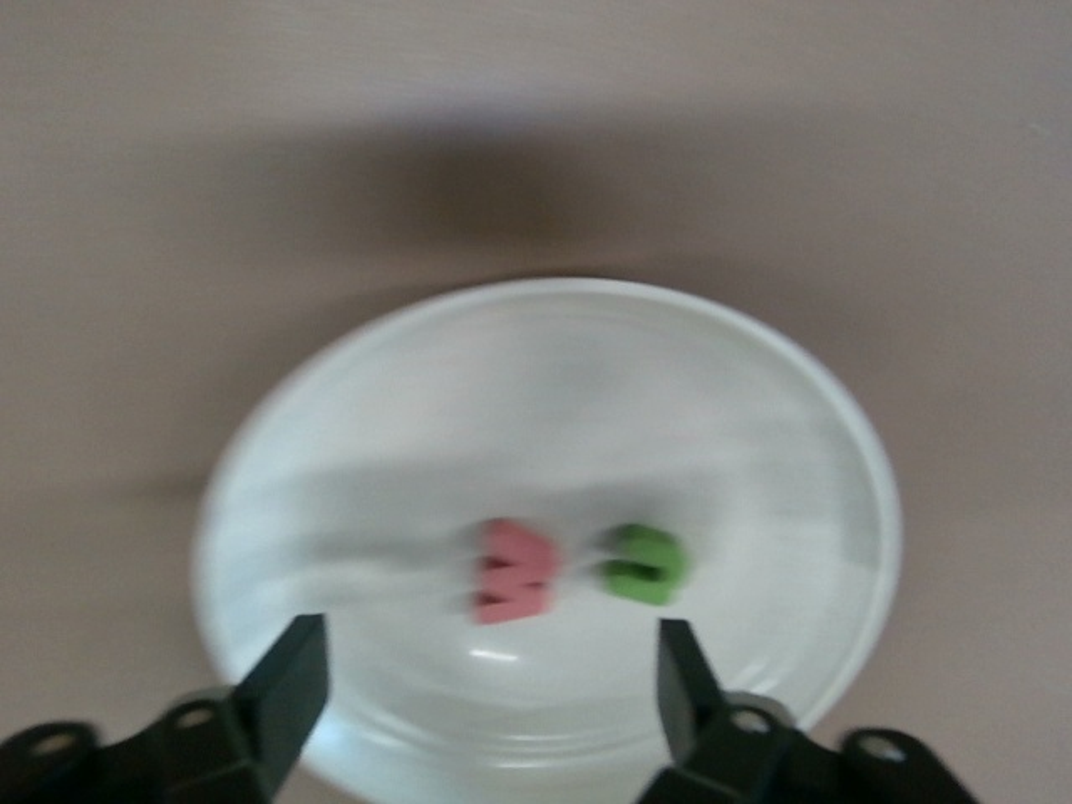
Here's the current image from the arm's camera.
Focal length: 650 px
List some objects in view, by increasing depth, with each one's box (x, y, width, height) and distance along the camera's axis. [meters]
- white plate: [196, 280, 703, 524]; 0.191 m
- red letter: [474, 519, 85, 106]; 0.201 m

